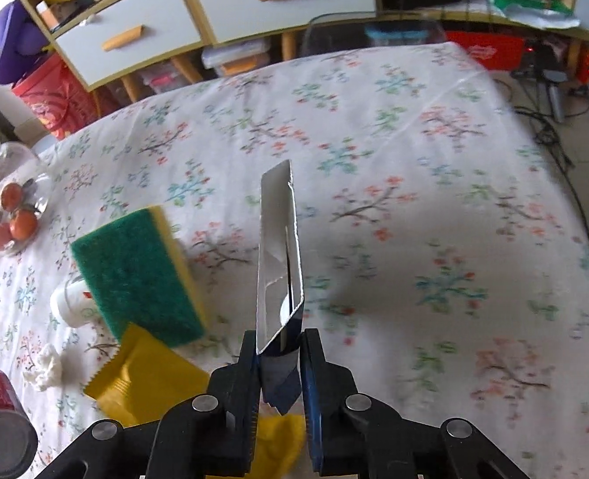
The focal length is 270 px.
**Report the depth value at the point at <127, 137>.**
It's about 29.3 cm away.

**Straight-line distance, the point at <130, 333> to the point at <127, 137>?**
Around 24.0 cm, point to point.

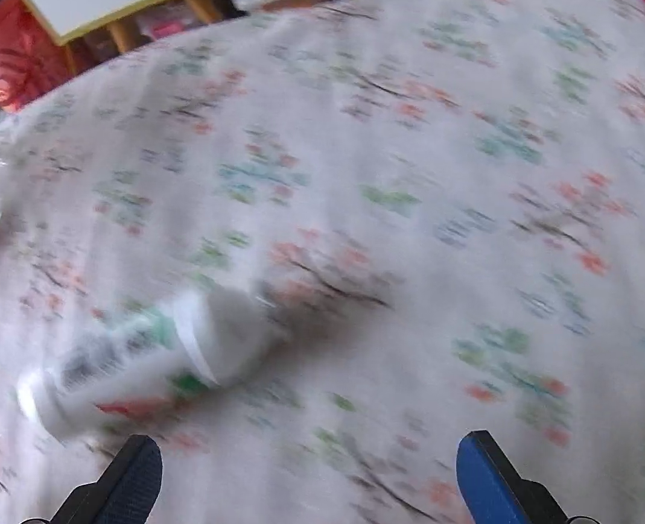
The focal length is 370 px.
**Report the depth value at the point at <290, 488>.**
It's about 13.2 cm away.

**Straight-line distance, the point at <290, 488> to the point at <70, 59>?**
Around 84.8 cm, point to point.

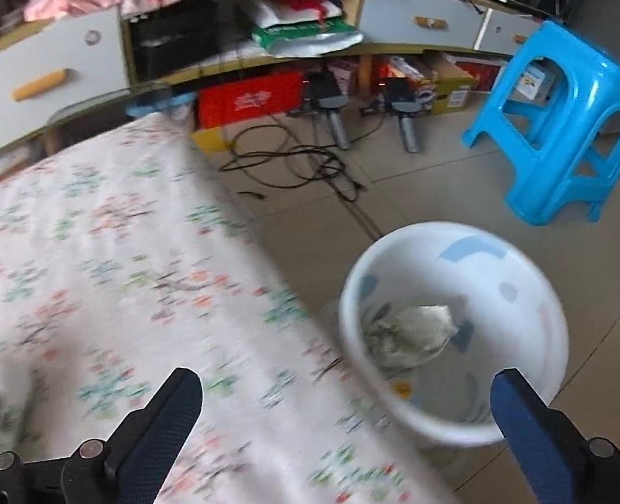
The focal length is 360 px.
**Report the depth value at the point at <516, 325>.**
It's about 29.3 cm away.

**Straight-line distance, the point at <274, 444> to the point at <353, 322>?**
Around 9.6 cm, point to point.

